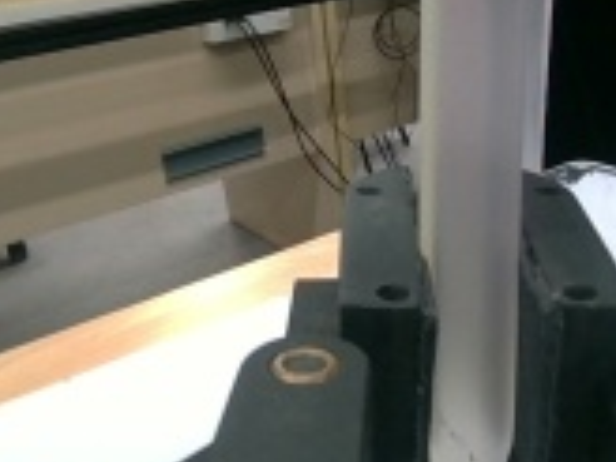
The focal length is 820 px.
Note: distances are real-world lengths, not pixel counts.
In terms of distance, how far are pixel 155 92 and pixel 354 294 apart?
4.841ft

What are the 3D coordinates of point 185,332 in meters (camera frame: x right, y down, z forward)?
(-0.065, 0.055, 0.452)

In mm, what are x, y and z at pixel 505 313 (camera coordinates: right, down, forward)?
(22, 9, 88)

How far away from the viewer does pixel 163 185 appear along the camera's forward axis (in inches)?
62.00

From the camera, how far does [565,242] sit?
0.09 m

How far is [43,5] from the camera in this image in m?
1.33

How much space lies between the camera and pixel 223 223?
227.9 centimetres

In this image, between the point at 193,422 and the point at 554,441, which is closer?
the point at 554,441

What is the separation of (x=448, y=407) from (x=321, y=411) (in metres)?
0.03

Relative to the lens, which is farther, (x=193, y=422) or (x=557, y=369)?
(x=193, y=422)

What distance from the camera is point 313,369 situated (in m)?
0.07

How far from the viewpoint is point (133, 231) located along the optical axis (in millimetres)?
2322

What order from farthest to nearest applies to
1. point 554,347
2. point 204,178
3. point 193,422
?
point 204,178, point 193,422, point 554,347

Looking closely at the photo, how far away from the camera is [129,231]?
2.33 meters

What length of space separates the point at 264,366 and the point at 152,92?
1482 millimetres

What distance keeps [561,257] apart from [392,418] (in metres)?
0.03

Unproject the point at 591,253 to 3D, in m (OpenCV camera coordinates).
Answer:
(0.031, 0.002, 0.086)

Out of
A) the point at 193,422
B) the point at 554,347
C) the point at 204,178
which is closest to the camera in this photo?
the point at 554,347

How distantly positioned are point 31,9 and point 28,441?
1090 mm

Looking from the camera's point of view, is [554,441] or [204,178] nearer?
[554,441]

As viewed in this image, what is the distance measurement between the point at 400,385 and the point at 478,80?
0.03 meters

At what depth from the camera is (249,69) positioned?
158.7 cm

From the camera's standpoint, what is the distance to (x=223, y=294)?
529 mm
